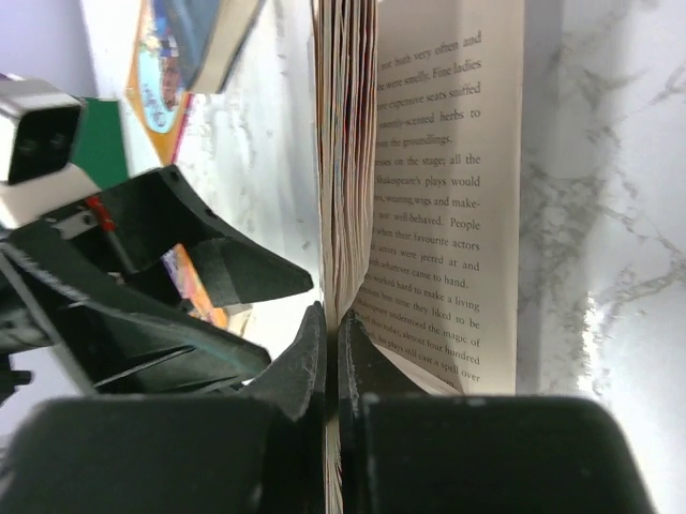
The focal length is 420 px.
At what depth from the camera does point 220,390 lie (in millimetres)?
201

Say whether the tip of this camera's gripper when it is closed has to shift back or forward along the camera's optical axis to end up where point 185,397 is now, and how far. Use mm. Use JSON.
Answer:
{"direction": "back", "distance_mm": 115}

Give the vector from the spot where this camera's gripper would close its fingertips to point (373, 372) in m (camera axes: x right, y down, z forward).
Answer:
(0.009, 0.003, -0.061)

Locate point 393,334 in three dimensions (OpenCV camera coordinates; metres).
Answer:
(0.029, 0.042, 0.230)

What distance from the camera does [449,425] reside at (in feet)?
0.107

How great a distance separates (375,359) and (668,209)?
111mm

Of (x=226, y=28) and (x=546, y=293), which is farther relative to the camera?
(x=226, y=28)

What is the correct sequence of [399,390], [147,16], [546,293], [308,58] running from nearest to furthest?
1. [399,390]
2. [546,293]
3. [308,58]
4. [147,16]

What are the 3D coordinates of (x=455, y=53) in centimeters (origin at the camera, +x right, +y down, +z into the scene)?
(4.8, -8.7, 17.7)

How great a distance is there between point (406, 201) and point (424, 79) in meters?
0.057

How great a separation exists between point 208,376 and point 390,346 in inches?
3.84

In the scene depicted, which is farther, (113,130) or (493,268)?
(113,130)

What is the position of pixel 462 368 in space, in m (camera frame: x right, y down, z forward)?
(0.058, 0.053, 0.199)

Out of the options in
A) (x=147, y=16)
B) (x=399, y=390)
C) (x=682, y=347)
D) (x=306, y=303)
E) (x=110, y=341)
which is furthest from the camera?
(x=147, y=16)

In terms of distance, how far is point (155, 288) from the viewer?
0.262 metres

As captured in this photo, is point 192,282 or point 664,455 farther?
point 192,282

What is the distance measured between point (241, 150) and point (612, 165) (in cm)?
27.7

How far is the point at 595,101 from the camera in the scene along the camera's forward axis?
14.4 centimetres

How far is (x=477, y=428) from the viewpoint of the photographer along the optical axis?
0.032m

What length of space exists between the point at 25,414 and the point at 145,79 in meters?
0.630

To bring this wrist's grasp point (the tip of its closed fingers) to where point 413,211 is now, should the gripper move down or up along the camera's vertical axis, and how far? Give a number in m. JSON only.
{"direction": "up", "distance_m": 0.044}

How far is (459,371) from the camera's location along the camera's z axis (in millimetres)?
201

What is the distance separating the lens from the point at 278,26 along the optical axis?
27.9cm

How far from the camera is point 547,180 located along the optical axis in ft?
0.530

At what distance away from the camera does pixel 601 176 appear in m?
0.147

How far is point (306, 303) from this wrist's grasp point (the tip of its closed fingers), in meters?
0.169

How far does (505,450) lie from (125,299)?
18.9 centimetres
